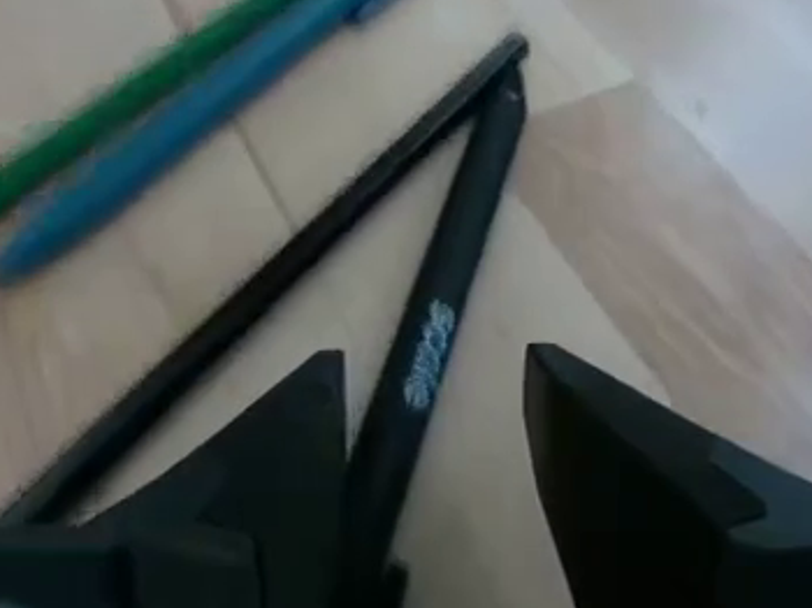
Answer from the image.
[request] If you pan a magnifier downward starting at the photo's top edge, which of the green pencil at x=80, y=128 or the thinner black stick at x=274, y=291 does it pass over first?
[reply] the green pencil
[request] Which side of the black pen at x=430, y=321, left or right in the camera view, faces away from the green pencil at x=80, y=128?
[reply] right
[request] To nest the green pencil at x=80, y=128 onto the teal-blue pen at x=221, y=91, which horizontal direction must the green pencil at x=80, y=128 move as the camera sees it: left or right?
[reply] right
